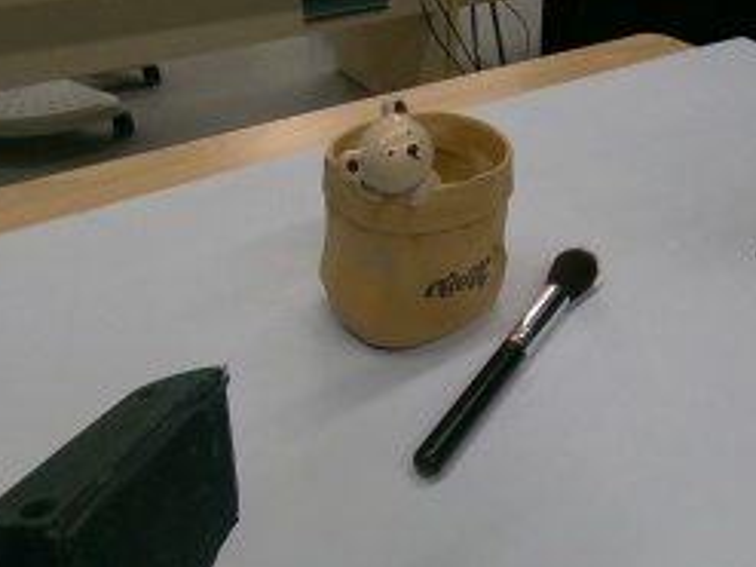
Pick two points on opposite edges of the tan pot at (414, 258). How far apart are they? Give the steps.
Actual size ≈ 7.3 cm
Edges: (328, 226), (502, 235)
Size in the image = √((502 - 328)² + (235 - 226)²) = 174 px
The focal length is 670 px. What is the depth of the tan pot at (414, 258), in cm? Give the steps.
Distance = focal length · actual size / size in the image = 670 · 7.3 / 174 = 28.1 cm
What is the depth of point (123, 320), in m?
0.304
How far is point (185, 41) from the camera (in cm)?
132.6
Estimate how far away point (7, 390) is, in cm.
27.0
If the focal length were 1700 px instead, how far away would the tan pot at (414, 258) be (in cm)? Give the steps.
Distance = focal length · actual size / size in the image = 1700 · 7.3 / 174 = 71.3 cm
